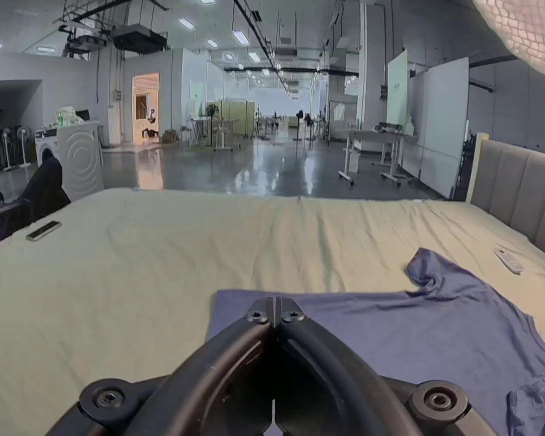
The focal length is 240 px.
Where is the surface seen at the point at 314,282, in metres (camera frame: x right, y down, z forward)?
(0.093, 0.143, 0.517)

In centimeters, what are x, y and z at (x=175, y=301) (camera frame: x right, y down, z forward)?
(-19.0, 16.9, 43.8)

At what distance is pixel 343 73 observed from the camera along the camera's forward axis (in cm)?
606.5

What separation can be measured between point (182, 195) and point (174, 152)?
4860 millimetres

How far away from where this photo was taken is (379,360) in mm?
323

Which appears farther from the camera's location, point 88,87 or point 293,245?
point 88,87

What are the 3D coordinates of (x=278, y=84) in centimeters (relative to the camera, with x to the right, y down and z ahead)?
(16.9, -396.0, 641.3)

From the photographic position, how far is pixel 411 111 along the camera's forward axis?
344.9 centimetres

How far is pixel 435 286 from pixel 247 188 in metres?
2.573

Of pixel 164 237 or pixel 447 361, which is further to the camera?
pixel 164 237

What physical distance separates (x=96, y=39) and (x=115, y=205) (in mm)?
7459

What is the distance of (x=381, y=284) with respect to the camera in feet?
1.653

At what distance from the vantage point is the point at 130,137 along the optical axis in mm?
6429

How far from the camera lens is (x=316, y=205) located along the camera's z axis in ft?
3.179

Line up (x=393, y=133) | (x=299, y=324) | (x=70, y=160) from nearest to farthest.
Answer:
(x=299, y=324), (x=70, y=160), (x=393, y=133)

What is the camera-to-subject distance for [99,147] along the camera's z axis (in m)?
2.155

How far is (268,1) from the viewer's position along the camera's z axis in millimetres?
5070

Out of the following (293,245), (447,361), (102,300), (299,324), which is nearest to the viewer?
(299,324)

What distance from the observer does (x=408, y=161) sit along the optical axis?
3.675 m

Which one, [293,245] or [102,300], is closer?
[102,300]

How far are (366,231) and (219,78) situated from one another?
7613mm

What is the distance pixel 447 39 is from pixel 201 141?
8.398 metres

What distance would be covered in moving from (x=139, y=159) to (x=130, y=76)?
3703 millimetres
